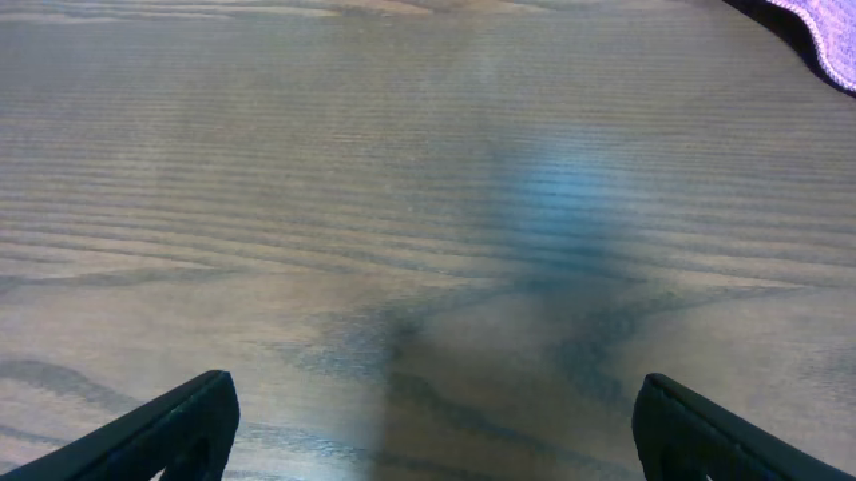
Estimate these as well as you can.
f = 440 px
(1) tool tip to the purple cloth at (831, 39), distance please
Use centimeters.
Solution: 29.7 cm
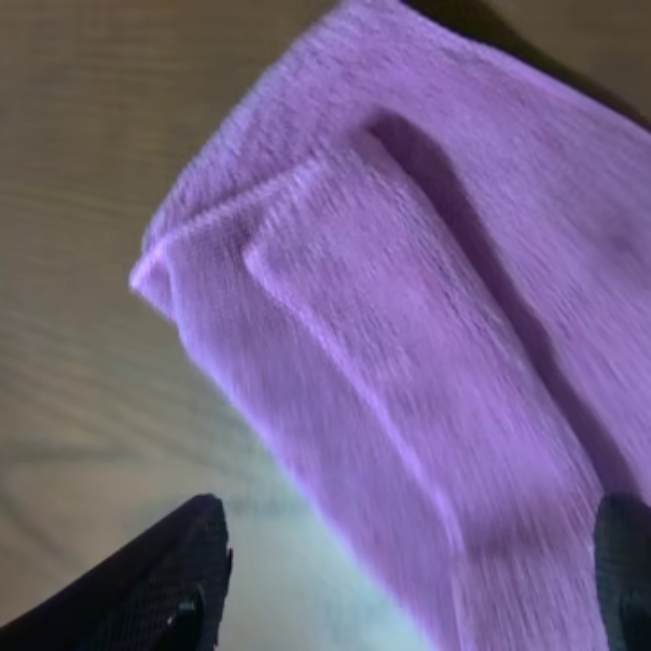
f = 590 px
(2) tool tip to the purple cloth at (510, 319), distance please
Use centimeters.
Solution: 8.8 cm
